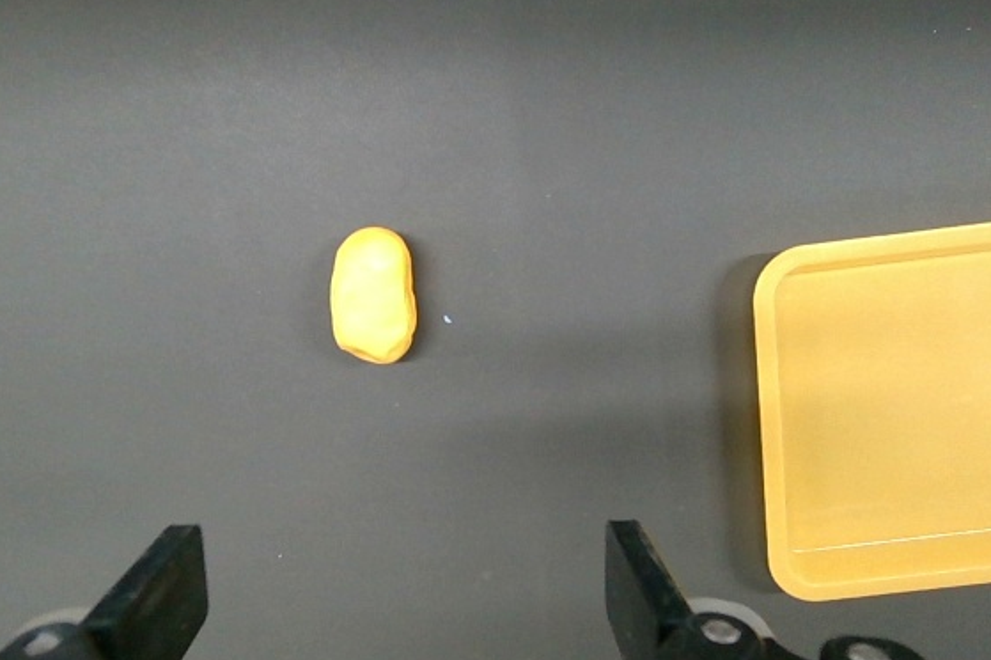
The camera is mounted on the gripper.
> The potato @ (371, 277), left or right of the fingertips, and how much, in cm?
left 4.1 cm
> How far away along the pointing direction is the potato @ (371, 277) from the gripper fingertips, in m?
roughly 0.287 m
